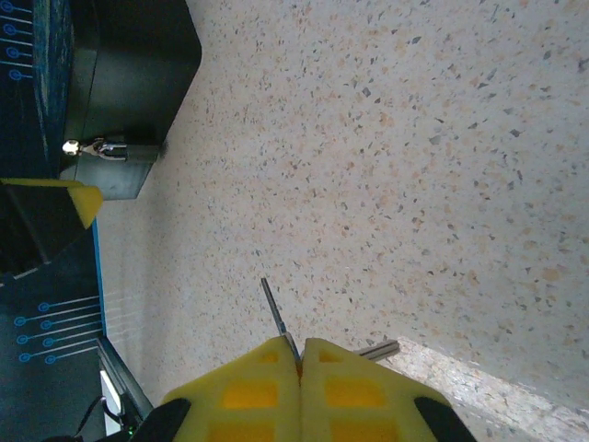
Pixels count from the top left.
Input: Estimate how far from the lens pixel (364, 285) is. Tell me briefly.
Output: Roughly 168 millimeters.
Input: Depth estimate for pixel (379, 389), please. Tell me briefly.
Output: Depth: 68 millimeters.
Input: What's the distance from my viewpoint to pixel (81, 192)? Tell me briefly.
Output: Looks like 284 millimeters.
Input: Need to know how much deeper pixel (167, 368) is than pixel (571, 388). Answer in a sentence.
Output: That's about 304 millimeters.
Input: How much distance separates the camera from pixel (439, 45)? Answer in a sentence.
Output: The depth is 129 millimeters.
Input: Could you estimate how far pixel (359, 185) is from the camera? Tell me briefly.
Output: Roughly 165 millimeters from the viewpoint.
Input: Kindly provide the distance between pixel (379, 389) and pixel (439, 45). Tell me briefly.
Output: Around 120 millimeters, point to point.
